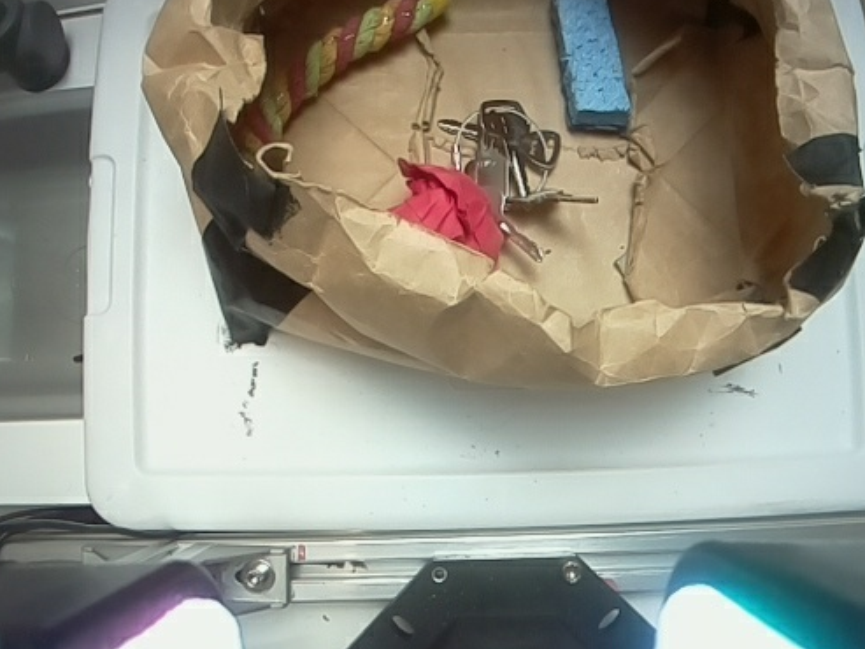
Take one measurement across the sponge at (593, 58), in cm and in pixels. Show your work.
Actual size ≈ 3.0 cm
Edge pixels: (559, 64), (621, 54)
Size in the image = √((621 - 559)² + (64 - 54)²) = 63 px
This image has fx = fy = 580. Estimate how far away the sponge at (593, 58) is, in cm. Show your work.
Distance = focal length · actual size / size in the image = 580 · 3.0 / 63 = 27.6 cm
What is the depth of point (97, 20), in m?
0.300
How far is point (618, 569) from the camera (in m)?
0.278
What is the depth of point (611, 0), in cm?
28.8
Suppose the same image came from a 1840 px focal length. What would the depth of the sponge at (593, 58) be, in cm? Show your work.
Distance = focal length · actual size / size in the image = 1840 · 3.0 / 63 = 87.6 cm
